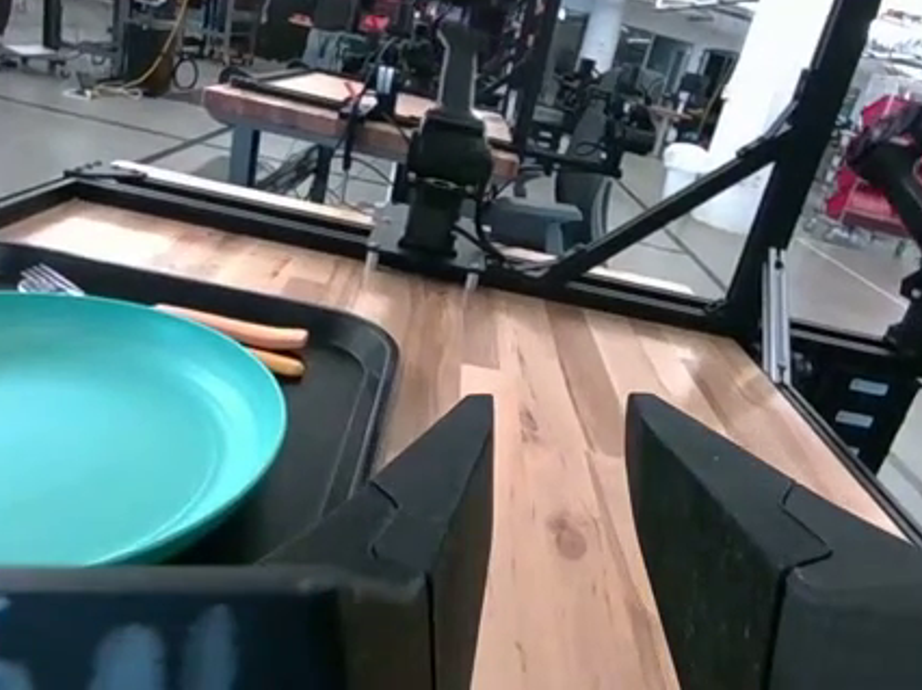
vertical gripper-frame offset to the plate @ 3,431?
Down 125 millimeters.
